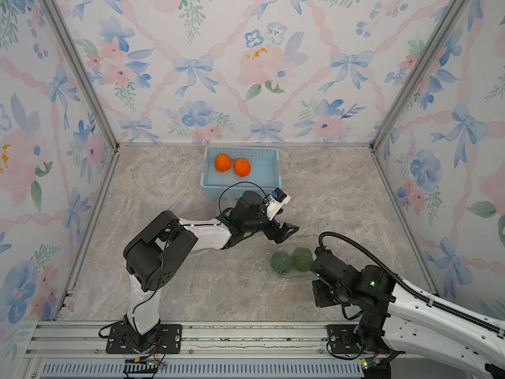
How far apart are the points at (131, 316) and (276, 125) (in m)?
0.885
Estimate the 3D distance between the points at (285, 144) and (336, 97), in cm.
29.9
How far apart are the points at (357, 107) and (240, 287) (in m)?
0.837
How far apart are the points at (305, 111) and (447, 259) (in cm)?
70.1
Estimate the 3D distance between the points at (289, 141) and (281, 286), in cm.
65.6
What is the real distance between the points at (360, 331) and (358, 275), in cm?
17.6
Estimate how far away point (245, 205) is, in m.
0.716
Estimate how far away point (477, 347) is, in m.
0.457
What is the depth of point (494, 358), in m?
0.441
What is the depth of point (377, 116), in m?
1.149
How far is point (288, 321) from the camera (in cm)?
79.1
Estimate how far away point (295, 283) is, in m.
0.859
